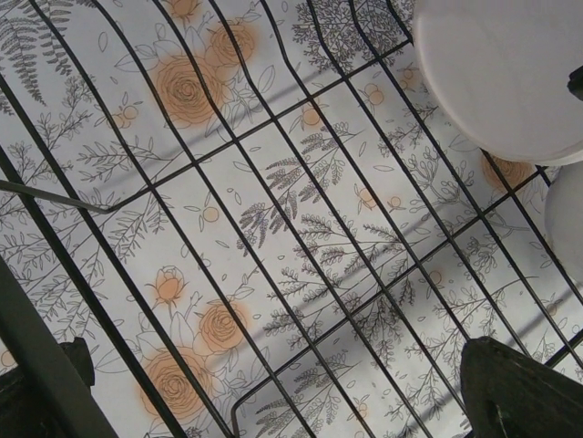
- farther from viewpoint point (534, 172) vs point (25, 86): point (534, 172)
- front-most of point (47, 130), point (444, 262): point (47, 130)
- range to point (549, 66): 0.20 metres
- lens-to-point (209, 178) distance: 0.23 metres
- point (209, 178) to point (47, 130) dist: 0.10 metres
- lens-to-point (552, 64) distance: 0.20 metres
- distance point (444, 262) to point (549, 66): 0.12 metres
